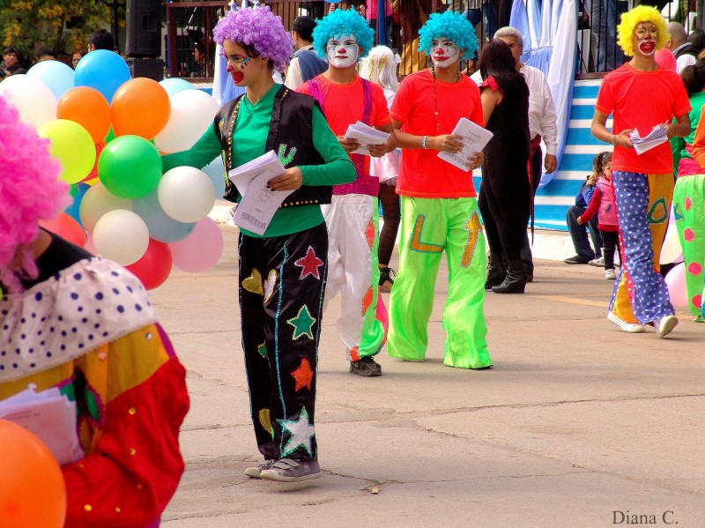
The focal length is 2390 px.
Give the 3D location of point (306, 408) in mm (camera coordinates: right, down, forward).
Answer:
(-181, 564, 9312)

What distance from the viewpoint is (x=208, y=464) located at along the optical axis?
9.82 metres

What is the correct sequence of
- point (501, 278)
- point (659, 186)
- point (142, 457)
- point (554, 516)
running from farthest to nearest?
point (501, 278)
point (659, 186)
point (554, 516)
point (142, 457)

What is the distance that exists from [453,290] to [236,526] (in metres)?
6.08

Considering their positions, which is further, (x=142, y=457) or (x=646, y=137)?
(x=646, y=137)

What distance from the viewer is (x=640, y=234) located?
53.3ft

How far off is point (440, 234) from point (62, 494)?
10489 millimetres

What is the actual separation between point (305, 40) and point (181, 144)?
32.3 feet

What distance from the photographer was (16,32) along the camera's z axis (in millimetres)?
62687

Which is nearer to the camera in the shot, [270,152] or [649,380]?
[270,152]

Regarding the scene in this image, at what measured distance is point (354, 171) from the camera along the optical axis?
9437mm

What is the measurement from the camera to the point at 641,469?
32.0 feet

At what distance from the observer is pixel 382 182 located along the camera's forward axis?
20.8 metres

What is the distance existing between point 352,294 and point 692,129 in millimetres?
4429

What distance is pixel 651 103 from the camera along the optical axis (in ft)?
53.1

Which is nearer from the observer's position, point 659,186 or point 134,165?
point 134,165

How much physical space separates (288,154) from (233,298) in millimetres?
10659

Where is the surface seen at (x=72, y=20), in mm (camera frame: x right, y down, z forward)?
(-7873, -6844, 67125)

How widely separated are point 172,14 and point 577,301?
65.0 ft

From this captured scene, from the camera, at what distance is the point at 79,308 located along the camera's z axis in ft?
13.8

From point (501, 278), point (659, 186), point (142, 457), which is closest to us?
point (142, 457)

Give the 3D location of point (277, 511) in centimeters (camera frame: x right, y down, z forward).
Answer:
(-27, 90, 865)

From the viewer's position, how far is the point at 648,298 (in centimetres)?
1623
